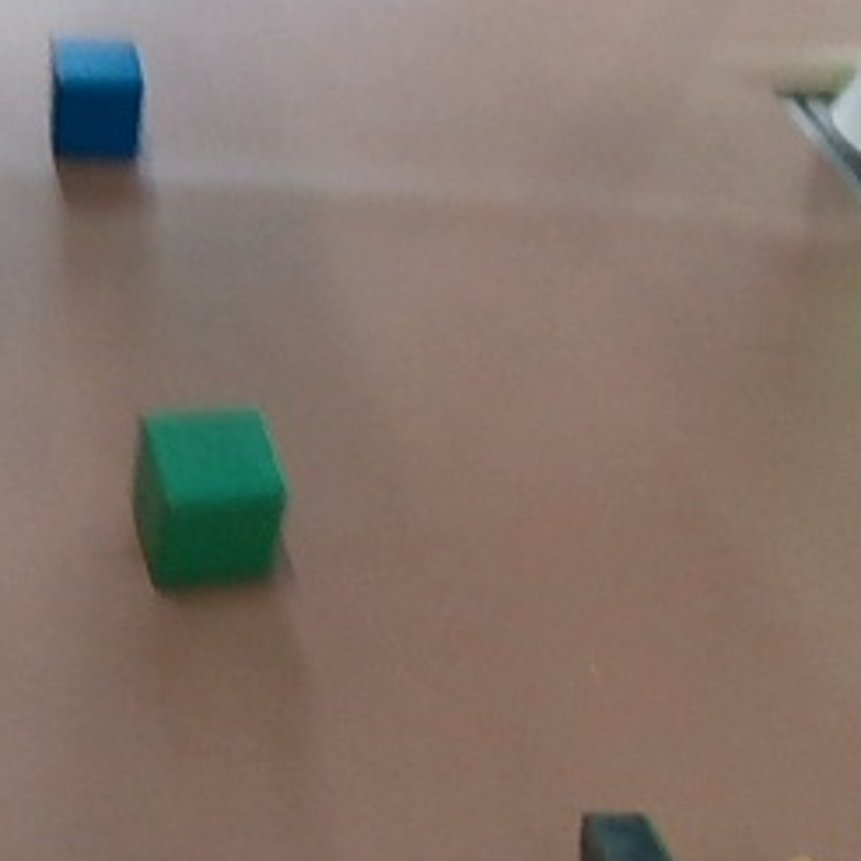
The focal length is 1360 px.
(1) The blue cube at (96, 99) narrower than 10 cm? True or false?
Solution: True.
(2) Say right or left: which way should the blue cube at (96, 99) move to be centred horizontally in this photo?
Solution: right
